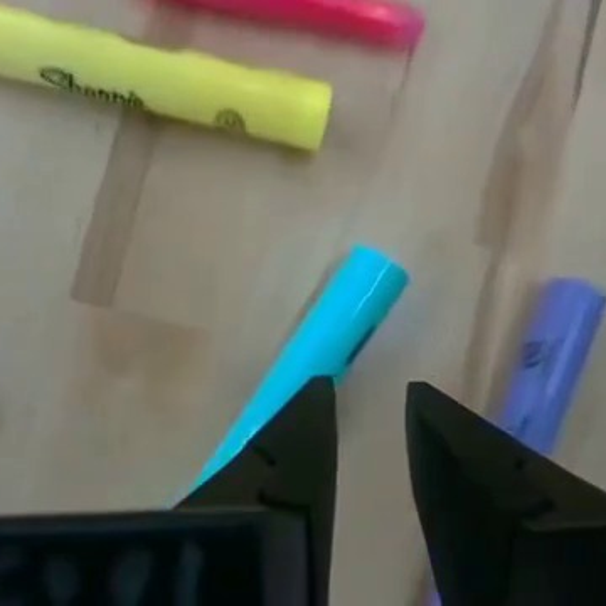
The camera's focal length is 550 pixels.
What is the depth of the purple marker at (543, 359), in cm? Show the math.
Physical size ≈ 1.7 cm
Endpoints: (520, 350), (580, 373)
Size in the image = sqrt((580 - 520)^2 + (373 - 350)^2) = 64 px
Distance = focal length * physical size / size in the image = 550 * 1.7 / 64 = 14.6 cm
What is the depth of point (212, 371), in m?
0.15
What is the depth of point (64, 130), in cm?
14.8
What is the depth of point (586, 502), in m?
0.06
